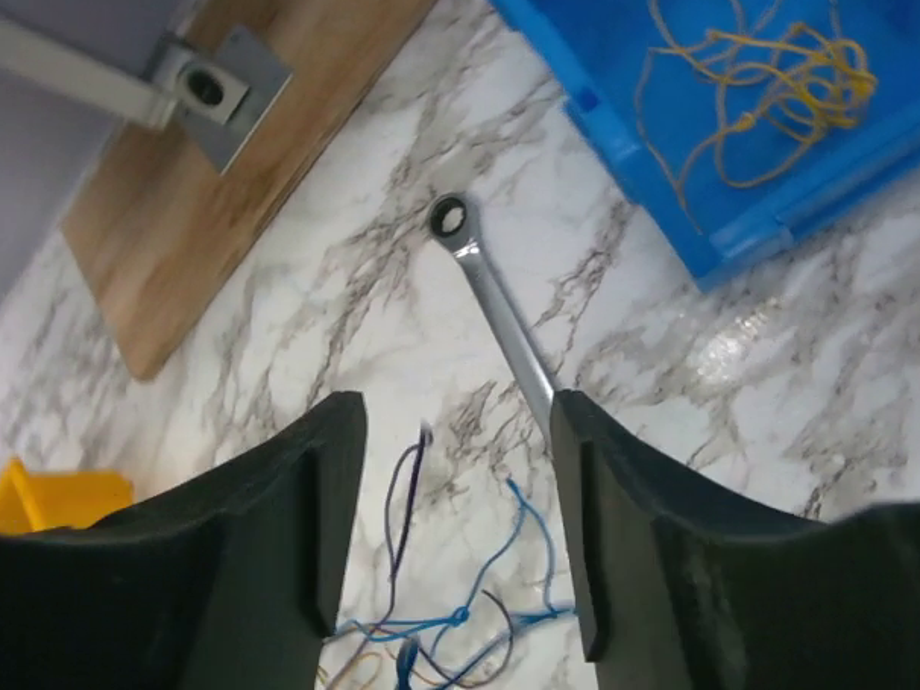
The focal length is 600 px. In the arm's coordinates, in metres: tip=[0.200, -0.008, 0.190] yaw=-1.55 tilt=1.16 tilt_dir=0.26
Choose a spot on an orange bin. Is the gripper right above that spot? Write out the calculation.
Orange bin: at (31, 501)
Spot straight below the gripper: (640, 435)
Offset right in the image ≈ -0.399 m
Offset up in the image ≈ -0.036 m
Image right, in the arm's axes = (cos(yaw), sin(yaw)) = (cos(-1.55), sin(-1.55)) = (0.021, -1.000)
Image up, in the arm's axes = (-sin(yaw), cos(yaw)) = (1.000, 0.021)
Move = offset right × image right + offset up × image up = -0.399 × (0.021, -1.000) + (-0.036) × (1.000, 0.021) = (-0.044, 0.398) m
Target = tip + move = (0.200, -0.008) + (-0.044, 0.398) = (0.156, 0.390) m
Distance to move = √((-0.044)² + 0.398²) = 0.400 m
Lined up (within 0.02 m)? 0.400 ≥ 0.02, so no
